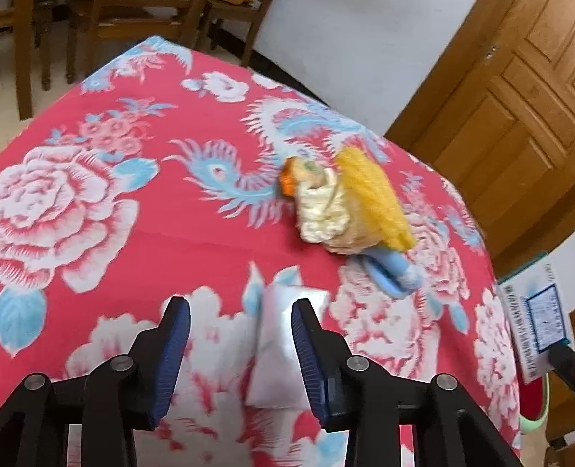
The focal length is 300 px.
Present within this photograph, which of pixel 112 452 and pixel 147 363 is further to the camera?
pixel 147 363

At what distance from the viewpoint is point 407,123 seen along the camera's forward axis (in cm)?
130.1

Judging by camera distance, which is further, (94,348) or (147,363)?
(94,348)

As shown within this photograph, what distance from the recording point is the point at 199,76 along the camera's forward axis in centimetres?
31.6

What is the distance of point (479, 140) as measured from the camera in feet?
4.285

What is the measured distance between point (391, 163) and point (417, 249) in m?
0.153

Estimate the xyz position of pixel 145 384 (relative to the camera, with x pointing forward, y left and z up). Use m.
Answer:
(0.066, 0.036, -0.040)

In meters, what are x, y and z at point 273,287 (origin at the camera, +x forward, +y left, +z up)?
(0.170, 0.008, -0.031)

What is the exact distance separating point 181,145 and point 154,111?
5.2 cm

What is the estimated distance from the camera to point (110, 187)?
176mm

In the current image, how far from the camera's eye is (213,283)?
0.174 metres

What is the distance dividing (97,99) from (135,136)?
0.067 meters

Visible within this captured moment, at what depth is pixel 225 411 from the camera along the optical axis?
134 millimetres

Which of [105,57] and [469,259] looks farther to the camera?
[105,57]

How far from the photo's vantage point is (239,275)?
7.32 inches

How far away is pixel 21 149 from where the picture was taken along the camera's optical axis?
0.502 feet

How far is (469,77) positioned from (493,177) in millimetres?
527

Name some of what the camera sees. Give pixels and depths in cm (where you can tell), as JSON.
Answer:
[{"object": "wooden door", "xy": [545, 63]}, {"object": "red floral tablecloth", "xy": [63, 263], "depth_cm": 13.4}, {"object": "small silvery-white packet", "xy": [279, 353], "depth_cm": 14.7}, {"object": "yellow foam net", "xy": [373, 196]}, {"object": "blue scrap", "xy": [389, 271], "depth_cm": 23.4}]
